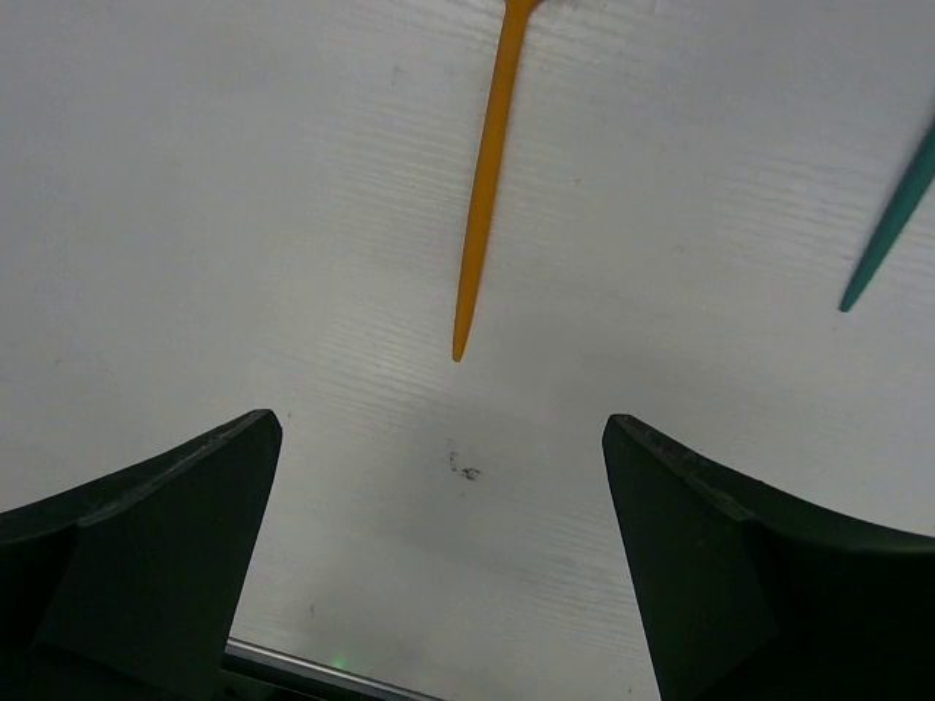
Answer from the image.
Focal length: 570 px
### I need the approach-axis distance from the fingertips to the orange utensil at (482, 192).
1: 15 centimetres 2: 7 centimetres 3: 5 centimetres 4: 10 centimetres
4: 10 centimetres

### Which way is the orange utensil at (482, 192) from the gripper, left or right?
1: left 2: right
2: right

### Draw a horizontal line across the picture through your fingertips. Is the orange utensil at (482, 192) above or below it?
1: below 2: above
2: above

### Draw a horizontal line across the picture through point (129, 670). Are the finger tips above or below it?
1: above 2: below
1: above

